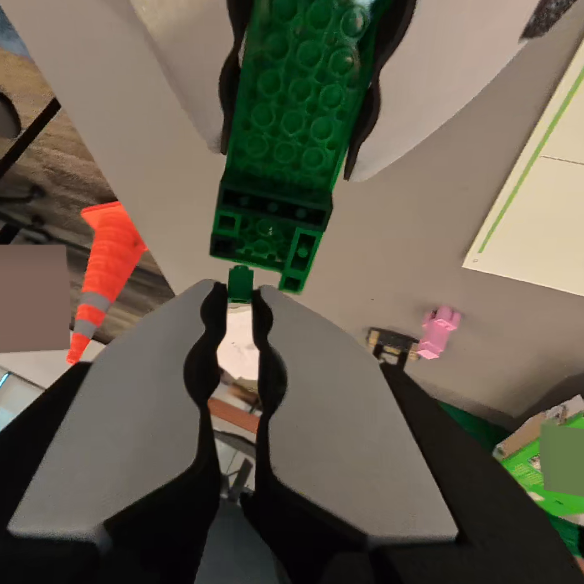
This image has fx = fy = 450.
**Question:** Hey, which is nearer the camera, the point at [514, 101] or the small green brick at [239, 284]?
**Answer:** The small green brick at [239, 284].

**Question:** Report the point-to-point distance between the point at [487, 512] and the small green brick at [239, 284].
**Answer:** 0.088 m.

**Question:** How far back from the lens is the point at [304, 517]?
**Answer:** 0.066 m.

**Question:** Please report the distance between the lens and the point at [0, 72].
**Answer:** 1.466 m.

